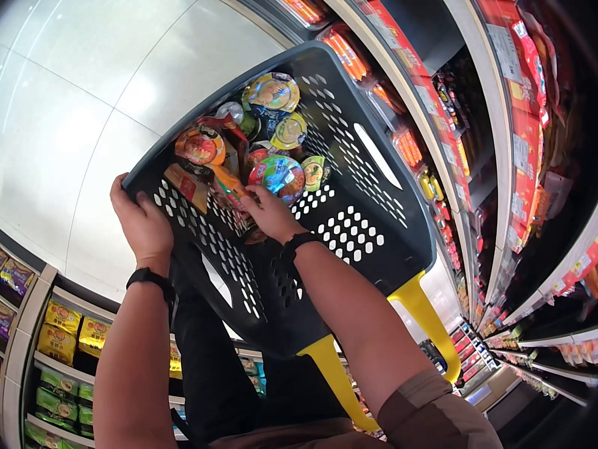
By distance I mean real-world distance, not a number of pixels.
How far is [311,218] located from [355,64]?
464 mm

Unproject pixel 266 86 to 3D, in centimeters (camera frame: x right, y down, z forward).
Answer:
(-6.1, -28.2, 40.5)

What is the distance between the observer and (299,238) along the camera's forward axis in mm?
392

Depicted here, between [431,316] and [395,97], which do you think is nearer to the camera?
[431,316]

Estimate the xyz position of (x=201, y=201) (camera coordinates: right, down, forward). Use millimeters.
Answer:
(-205, -49, 457)

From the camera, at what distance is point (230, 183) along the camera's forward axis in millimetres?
443

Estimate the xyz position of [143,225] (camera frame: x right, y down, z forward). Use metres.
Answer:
(-0.210, 0.000, 0.260)

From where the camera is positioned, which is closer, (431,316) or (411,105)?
(431,316)

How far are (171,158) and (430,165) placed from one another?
2.902 ft

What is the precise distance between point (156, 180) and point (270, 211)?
22.3 cm

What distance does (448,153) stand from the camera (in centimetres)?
54.4

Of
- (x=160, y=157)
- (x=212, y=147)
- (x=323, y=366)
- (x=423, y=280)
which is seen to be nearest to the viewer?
(x=160, y=157)

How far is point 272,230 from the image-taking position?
0.43m

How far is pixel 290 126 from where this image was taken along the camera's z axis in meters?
0.56

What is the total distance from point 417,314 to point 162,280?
423mm

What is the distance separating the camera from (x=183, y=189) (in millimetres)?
414

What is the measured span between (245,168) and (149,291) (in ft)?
1.34

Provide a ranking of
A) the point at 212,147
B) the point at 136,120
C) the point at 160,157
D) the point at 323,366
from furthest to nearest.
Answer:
1. the point at 136,120
2. the point at 212,147
3. the point at 323,366
4. the point at 160,157

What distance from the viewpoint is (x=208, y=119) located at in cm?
47.3

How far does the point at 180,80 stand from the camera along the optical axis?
1.825 ft

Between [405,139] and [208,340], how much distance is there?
34.52 inches

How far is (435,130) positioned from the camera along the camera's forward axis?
1.635 ft

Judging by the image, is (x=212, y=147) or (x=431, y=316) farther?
(x=212, y=147)
